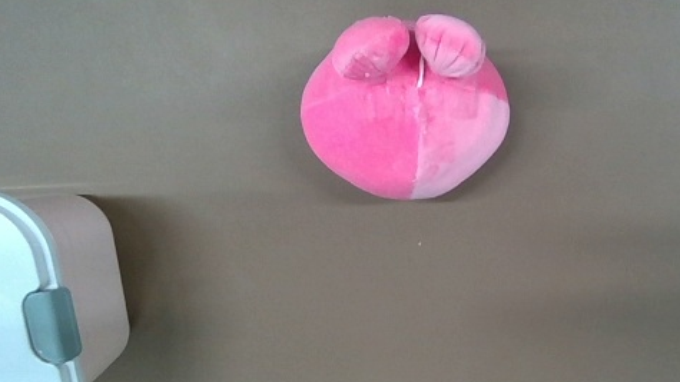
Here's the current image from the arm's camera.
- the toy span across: 0.183 m
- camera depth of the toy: 0.444 m
